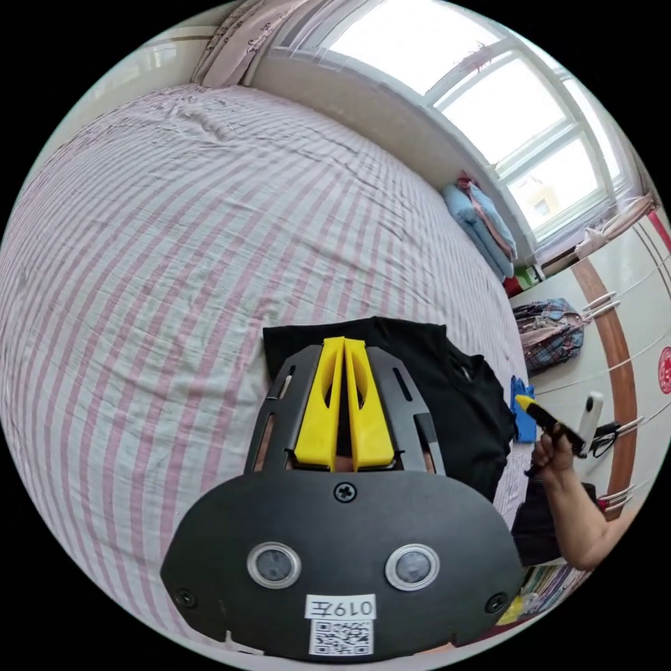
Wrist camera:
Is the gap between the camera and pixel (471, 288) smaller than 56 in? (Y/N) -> Y.
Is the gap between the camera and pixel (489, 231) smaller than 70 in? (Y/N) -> Y.
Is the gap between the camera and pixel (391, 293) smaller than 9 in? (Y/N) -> N.
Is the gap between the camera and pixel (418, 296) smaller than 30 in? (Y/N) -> Y.
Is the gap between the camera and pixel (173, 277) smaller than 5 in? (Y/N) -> N.
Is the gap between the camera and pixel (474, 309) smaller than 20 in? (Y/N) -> N.
